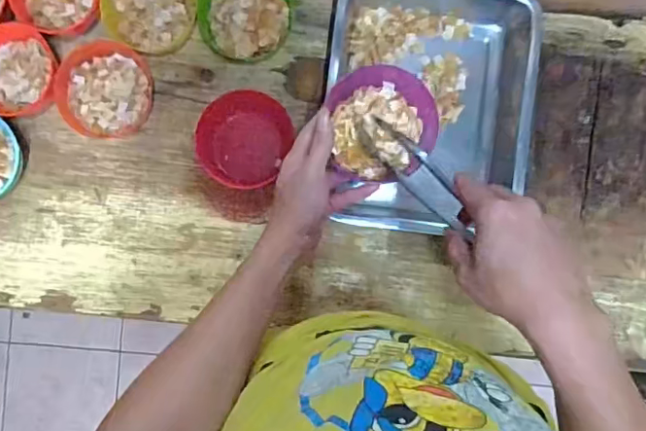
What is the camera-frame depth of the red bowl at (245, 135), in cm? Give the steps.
Edge pixels: (246, 89), (246, 192)
Actual size across the line of sight ≈ 12.6 cm
Size in the image = 192 − 89 = 103 px
Focal length ≈ 550 px
Distance from the camera = focal length × actual size ÷ size in the image = 550 × 12.6 ÷ 103 = 67.3 cm
